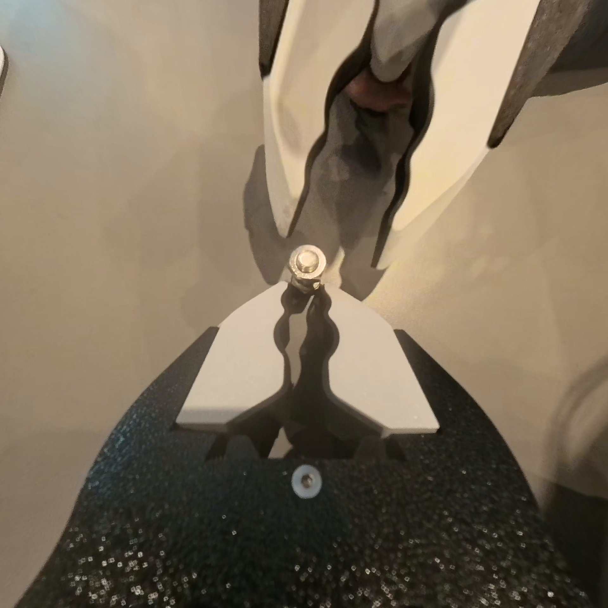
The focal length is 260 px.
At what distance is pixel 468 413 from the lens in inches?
2.61

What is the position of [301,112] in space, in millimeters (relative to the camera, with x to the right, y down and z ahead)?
(-1, -68, 91)

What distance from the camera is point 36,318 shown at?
0.14 metres

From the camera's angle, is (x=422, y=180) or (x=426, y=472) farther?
(x=422, y=180)

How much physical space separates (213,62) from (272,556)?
10.12 inches

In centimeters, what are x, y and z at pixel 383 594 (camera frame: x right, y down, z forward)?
(1.2, 4.3, 3.8)

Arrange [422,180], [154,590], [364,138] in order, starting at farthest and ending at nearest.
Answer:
[364,138], [422,180], [154,590]

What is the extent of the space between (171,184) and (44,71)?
128 mm

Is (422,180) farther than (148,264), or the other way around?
(148,264)

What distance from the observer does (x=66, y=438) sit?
131mm

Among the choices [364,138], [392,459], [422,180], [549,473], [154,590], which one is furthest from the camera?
[364,138]

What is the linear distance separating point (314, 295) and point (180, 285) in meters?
0.08

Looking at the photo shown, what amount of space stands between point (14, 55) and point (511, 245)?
35.5cm

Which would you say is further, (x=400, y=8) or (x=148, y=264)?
(x=148, y=264)

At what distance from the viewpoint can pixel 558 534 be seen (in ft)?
0.41

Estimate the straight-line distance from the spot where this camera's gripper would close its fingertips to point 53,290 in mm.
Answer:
144

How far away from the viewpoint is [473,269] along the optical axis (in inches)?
5.94

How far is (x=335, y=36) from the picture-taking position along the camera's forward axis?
0.273 feet

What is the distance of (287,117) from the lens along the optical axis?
0.09 metres

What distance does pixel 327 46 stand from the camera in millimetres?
84

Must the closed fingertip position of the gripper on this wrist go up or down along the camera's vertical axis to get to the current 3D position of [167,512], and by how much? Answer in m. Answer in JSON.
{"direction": "down", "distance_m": 0.046}

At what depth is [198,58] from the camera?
0.587 ft

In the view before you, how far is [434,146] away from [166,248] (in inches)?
5.67

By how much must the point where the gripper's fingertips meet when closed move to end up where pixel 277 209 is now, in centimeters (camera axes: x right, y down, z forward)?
(-1.2, -3.1, -3.6)

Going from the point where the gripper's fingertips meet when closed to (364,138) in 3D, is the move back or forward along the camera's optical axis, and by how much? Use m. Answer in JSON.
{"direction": "forward", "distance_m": 0.024}

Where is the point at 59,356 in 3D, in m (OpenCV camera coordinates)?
(-0.134, 0.029, 0.139)

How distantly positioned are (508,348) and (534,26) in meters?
0.13
